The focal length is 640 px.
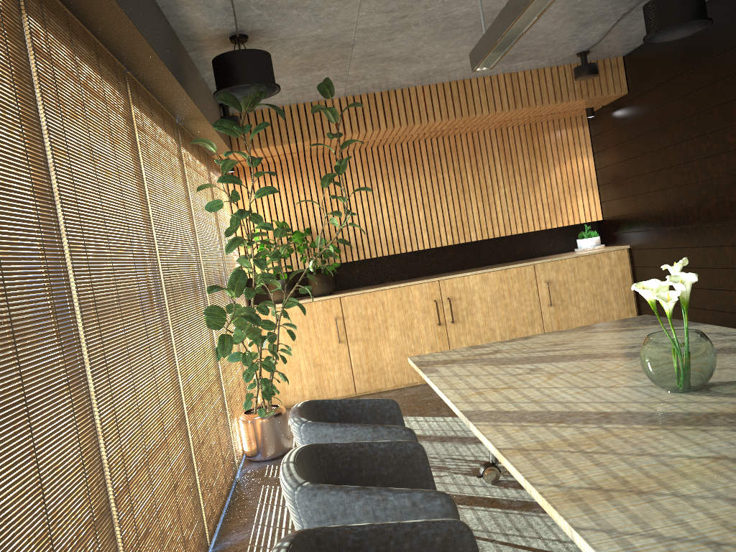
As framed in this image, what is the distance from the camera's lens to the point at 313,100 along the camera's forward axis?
23.3ft

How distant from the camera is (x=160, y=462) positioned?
3296 mm

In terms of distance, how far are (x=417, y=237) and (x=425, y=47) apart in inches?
119

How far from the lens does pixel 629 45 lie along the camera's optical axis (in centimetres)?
701

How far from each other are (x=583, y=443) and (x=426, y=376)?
64.0 inches

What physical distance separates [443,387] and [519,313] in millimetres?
4739

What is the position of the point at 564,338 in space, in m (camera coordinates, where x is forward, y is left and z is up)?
(4.32, -1.33, -0.42)

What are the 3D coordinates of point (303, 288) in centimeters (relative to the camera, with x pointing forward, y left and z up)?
(588, 59, -12)

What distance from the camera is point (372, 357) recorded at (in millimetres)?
7815

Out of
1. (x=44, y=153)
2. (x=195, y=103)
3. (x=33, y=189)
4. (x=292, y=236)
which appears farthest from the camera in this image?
(x=292, y=236)

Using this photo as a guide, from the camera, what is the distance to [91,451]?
2.43 m

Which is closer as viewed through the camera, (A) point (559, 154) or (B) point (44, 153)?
(B) point (44, 153)

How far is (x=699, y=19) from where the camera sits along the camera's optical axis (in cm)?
490

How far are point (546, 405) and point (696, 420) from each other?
2.10 feet

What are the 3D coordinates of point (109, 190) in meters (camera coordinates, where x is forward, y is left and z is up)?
(3.21, 1.30, 0.43)

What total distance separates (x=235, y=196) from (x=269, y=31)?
1560mm

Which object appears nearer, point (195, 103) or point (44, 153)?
point (44, 153)

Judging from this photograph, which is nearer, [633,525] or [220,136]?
[633,525]

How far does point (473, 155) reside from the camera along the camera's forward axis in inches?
334

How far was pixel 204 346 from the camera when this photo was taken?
4.96 meters

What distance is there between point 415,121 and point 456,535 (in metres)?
5.85

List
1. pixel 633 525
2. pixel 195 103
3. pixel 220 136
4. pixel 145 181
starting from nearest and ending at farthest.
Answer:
pixel 633 525, pixel 145 181, pixel 195 103, pixel 220 136

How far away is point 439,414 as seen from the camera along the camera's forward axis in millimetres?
6394
